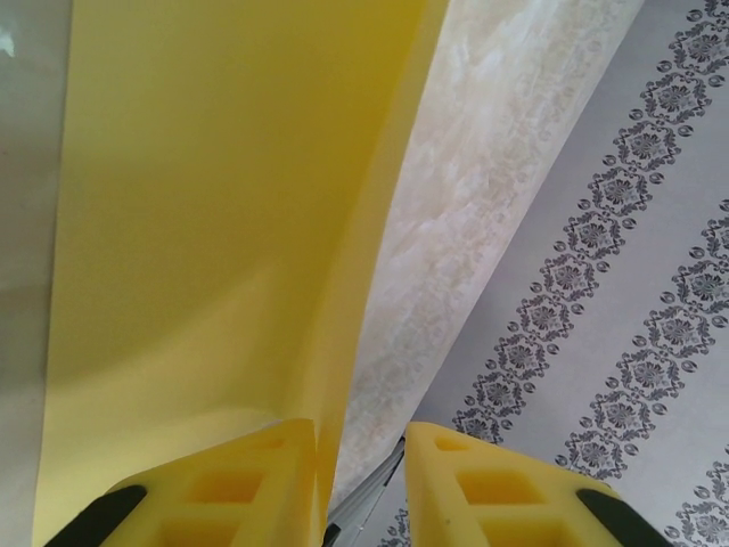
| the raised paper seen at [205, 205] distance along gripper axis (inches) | 1.0 |
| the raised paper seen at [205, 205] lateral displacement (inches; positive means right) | -1.3 |
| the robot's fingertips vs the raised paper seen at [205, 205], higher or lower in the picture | lower |
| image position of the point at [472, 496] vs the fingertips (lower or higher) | lower |
